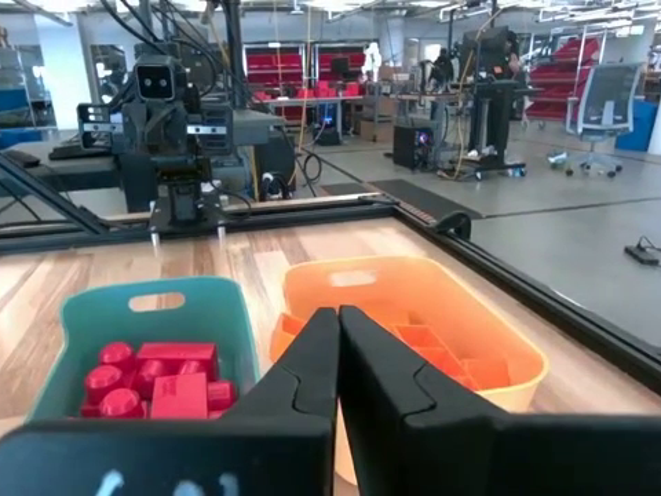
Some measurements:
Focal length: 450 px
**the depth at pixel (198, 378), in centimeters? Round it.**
I'd say 32 cm.

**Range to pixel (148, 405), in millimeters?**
312 mm from the camera.

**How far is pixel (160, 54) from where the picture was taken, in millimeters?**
Somewhere near 566 mm.

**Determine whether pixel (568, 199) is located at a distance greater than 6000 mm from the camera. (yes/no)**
No

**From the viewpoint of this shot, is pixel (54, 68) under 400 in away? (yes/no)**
Yes

